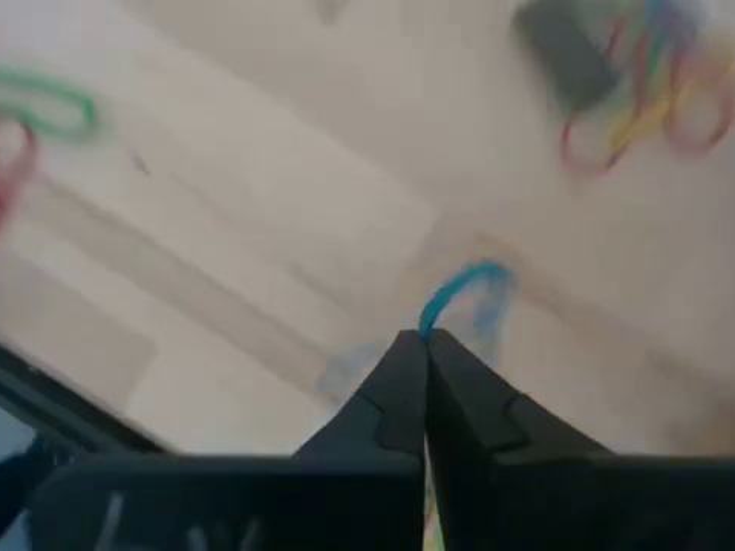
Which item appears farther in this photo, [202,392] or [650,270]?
[202,392]

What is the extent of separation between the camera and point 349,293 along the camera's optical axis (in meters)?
0.26

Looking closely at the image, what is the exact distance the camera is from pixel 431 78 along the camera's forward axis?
0.24 m

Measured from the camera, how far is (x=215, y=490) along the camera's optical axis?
35 mm

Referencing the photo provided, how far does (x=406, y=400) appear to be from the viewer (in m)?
0.07

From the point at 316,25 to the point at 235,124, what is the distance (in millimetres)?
63

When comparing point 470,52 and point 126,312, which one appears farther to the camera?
point 126,312

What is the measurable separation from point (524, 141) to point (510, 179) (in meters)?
0.02

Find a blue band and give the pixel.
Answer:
(464, 291)

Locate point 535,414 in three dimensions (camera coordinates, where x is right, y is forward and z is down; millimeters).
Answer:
(23, 69, 19)

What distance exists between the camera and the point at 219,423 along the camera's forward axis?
0.873ft

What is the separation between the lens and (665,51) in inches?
9.21

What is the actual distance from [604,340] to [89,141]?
0.28 meters

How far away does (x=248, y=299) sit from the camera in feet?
0.85

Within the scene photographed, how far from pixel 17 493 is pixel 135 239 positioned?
0.510 ft

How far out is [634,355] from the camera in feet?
0.82

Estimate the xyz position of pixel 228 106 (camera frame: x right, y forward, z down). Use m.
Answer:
(-0.070, 0.251, -0.085)
